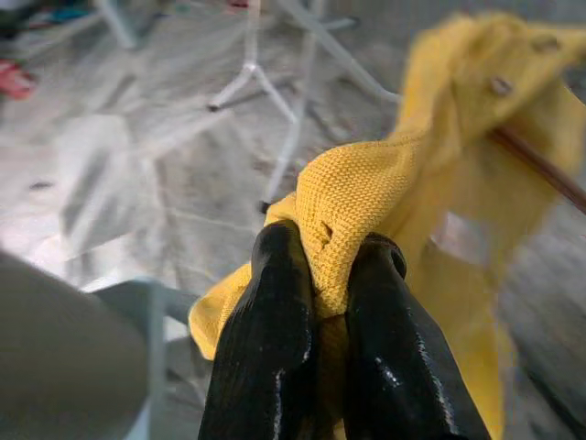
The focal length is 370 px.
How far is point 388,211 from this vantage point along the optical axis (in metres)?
0.080

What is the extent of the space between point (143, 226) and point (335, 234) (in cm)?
109.3

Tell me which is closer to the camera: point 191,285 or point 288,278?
point 288,278

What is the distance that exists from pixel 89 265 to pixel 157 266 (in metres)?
0.230

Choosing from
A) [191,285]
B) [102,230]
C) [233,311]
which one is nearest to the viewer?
[233,311]

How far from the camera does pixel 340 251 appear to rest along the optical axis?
0.069 metres

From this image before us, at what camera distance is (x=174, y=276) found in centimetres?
96.1

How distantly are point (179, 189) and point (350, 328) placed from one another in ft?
3.612

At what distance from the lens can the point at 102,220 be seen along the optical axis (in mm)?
1120

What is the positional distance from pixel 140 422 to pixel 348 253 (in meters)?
0.615

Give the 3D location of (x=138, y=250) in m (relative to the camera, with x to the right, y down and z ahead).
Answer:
(-0.445, 0.091, 1.030)

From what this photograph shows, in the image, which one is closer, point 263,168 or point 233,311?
point 233,311

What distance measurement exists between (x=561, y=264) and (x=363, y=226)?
0.912 metres

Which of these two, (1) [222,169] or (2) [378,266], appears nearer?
(2) [378,266]

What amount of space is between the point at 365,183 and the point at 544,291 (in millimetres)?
883

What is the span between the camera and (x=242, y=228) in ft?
3.192

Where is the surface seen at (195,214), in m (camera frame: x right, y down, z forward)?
(-0.287, -0.009, 1.036)

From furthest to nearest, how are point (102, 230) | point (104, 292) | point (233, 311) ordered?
point (102, 230) → point (104, 292) → point (233, 311)

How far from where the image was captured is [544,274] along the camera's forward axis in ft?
2.604

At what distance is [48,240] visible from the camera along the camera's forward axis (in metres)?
1.142

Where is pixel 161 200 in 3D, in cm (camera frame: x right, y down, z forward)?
(-40.3, -5.3, 109.3)

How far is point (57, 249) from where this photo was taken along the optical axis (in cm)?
111.4

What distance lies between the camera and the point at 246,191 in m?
1.025
